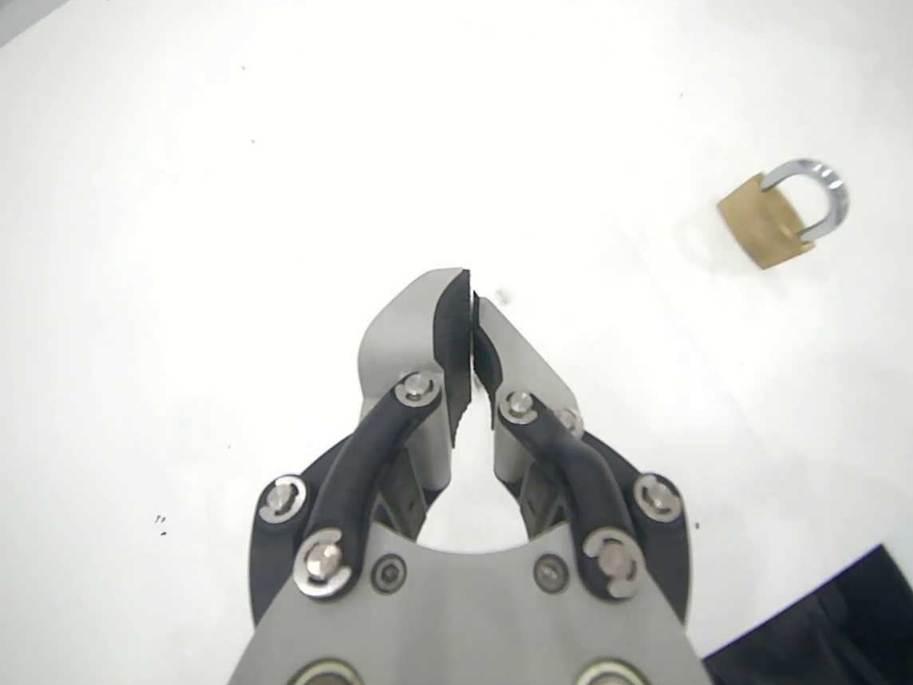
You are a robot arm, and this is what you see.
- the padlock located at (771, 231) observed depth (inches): 7.3
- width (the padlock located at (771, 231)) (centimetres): 4.1
